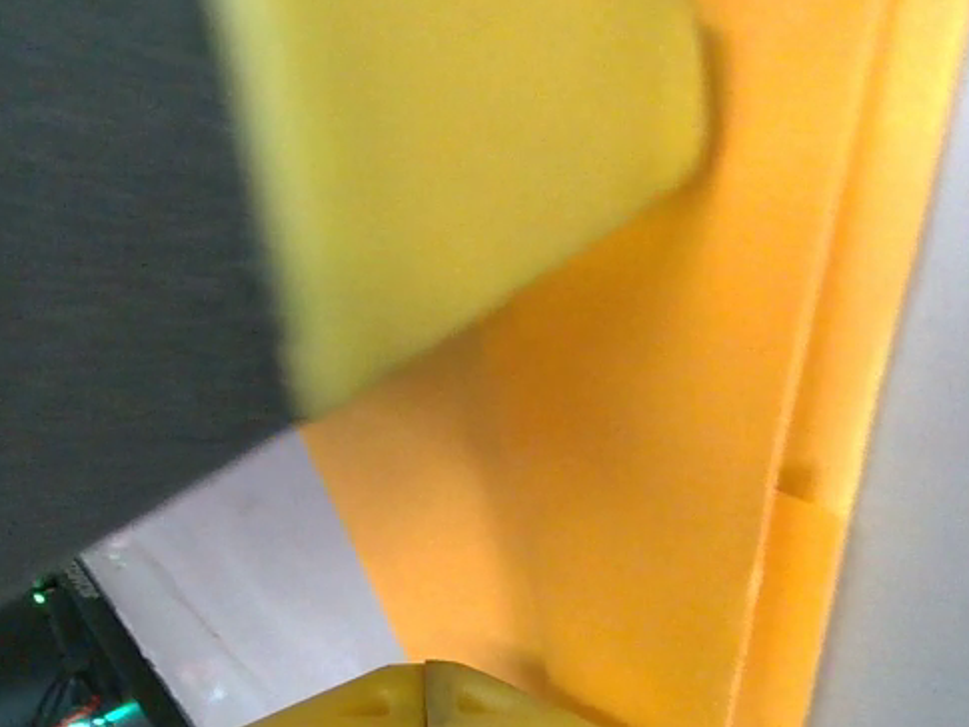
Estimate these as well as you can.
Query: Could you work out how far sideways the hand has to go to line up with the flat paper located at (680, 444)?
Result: 2.4 cm to the right
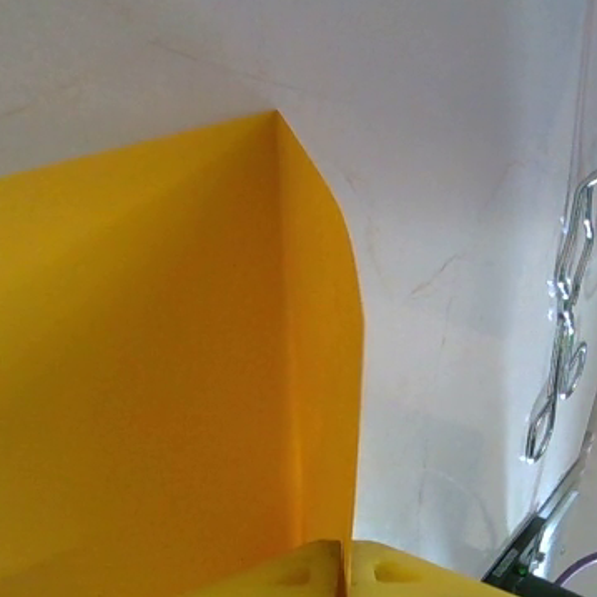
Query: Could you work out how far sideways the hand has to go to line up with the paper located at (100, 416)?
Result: 4.5 cm to the left
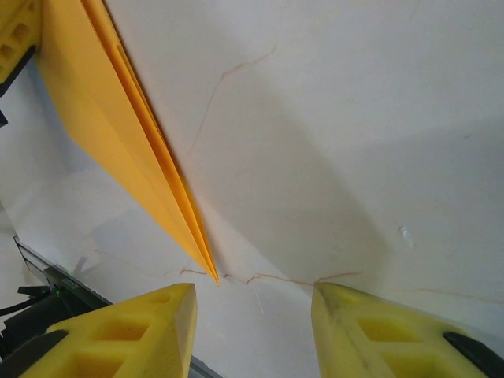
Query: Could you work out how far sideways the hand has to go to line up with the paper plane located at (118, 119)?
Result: 6.0 cm to the left
